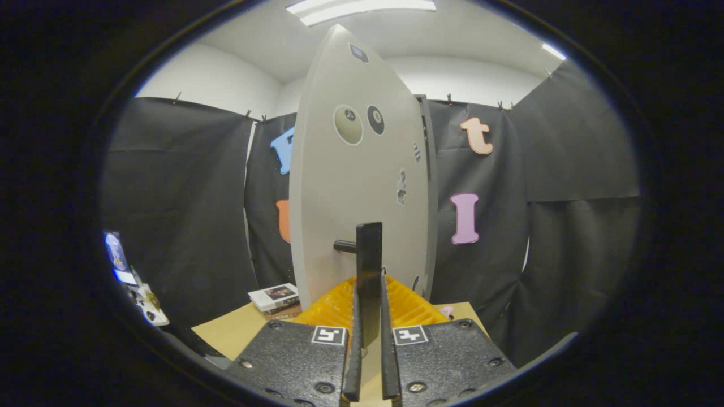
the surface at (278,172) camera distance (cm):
98
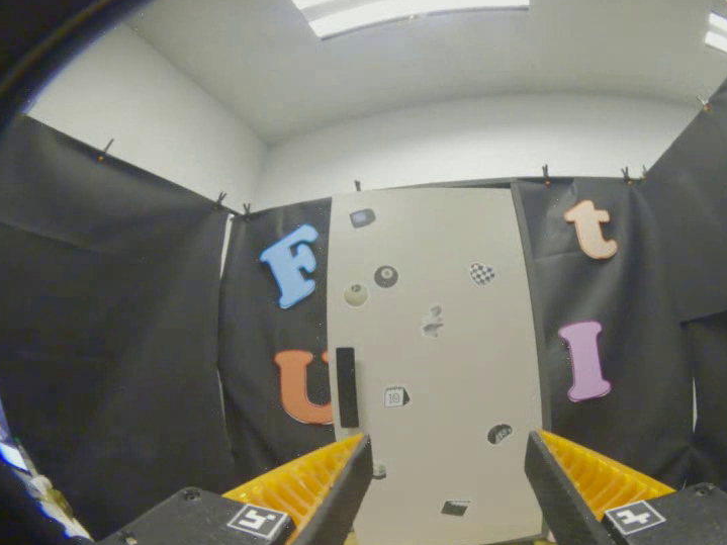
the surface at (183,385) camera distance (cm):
103
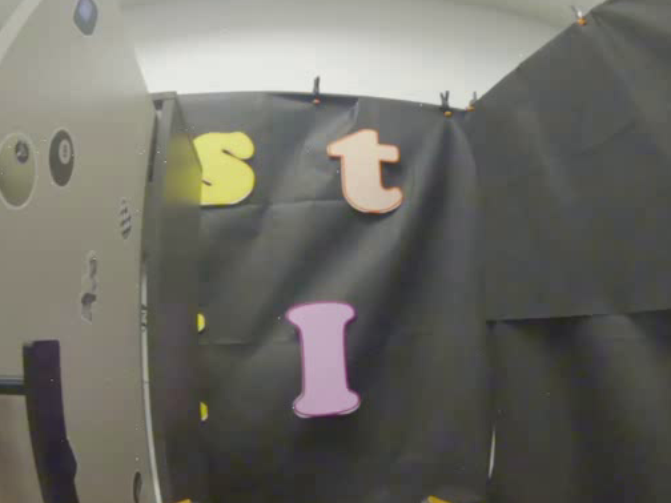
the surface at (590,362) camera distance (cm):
71
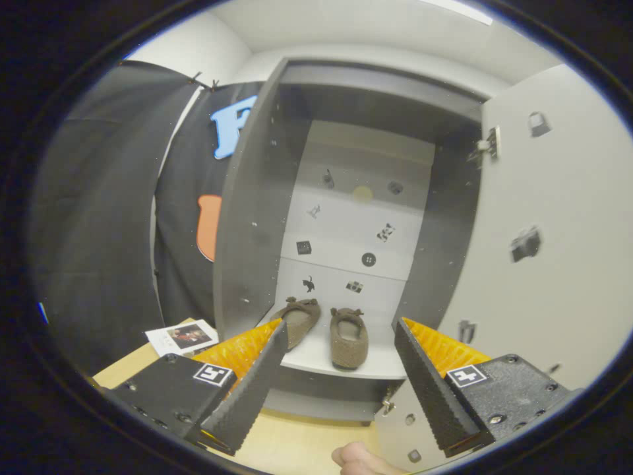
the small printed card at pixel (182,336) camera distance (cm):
55
